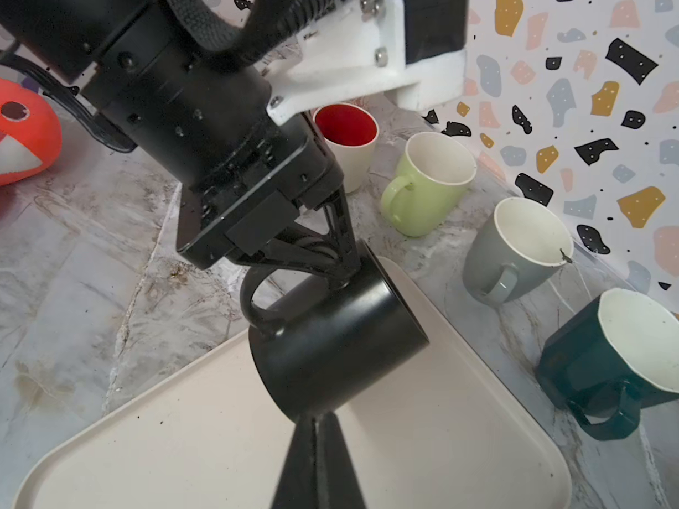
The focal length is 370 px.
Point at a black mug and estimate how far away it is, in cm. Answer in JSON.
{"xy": [327, 339], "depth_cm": 22.0}
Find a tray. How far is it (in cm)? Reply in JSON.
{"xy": [161, 480], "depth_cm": 28.7}
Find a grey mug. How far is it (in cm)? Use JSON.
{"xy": [497, 273], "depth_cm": 38.0}
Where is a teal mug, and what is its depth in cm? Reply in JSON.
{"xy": [622, 360], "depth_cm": 28.9}
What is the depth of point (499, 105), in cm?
56.3
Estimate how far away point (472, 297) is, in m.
0.438
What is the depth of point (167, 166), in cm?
15.3
